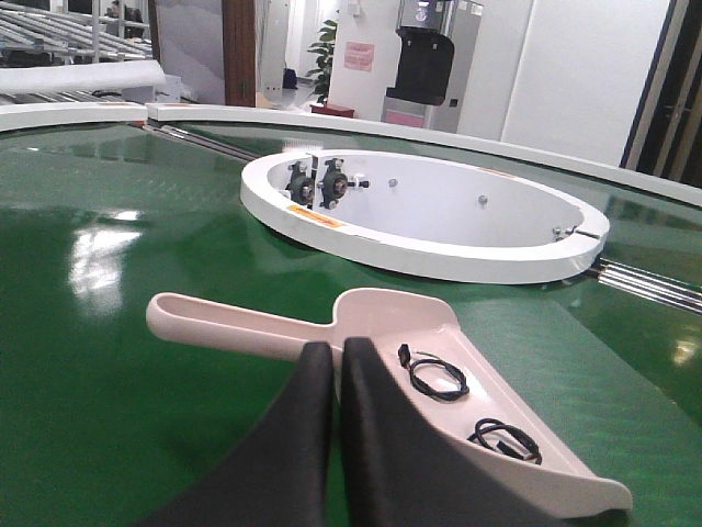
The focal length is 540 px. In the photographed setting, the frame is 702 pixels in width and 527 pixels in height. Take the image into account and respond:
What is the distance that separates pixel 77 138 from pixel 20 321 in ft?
2.389

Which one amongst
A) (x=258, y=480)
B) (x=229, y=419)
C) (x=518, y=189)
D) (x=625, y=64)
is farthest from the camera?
(x=625, y=64)

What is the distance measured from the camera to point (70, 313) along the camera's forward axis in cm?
46.4

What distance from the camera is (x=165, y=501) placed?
29.8 cm

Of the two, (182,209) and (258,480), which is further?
(182,209)

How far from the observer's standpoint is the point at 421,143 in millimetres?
1678

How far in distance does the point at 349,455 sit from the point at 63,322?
41.6 cm

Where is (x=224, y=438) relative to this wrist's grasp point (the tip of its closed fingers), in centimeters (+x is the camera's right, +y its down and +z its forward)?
(-7.2, 9.8, 22.8)

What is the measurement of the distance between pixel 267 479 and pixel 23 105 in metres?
1.238

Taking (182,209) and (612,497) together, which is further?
(182,209)

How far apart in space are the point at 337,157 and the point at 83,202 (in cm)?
52.1

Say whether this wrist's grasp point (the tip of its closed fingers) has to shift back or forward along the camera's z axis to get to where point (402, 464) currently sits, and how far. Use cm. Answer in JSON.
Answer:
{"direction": "back", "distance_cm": 4.9}

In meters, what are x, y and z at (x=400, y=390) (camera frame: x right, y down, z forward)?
(0.011, 0.026, 0.091)

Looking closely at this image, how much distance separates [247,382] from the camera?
40.6 cm

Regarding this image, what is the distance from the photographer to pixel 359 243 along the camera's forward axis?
641 millimetres

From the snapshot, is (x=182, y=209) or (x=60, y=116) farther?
(x=60, y=116)

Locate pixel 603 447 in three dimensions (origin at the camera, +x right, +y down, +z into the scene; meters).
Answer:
(0.195, 0.152, 0.398)

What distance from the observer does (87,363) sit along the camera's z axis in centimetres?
40.1

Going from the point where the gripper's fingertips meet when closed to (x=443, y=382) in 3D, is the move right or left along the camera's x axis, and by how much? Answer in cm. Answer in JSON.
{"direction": "right", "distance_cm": 8.6}

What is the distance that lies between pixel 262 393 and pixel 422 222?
2.775ft

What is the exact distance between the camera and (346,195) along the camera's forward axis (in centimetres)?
114.2

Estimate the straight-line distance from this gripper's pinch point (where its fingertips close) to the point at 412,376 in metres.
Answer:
0.330

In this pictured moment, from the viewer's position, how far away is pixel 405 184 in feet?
3.903

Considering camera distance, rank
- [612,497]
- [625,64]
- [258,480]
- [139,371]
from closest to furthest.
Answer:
[258,480] → [612,497] → [139,371] → [625,64]

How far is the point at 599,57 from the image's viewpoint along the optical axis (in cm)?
332.8

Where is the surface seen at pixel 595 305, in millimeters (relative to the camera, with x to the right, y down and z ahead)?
(304, 79, 642)

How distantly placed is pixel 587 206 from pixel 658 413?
567 mm
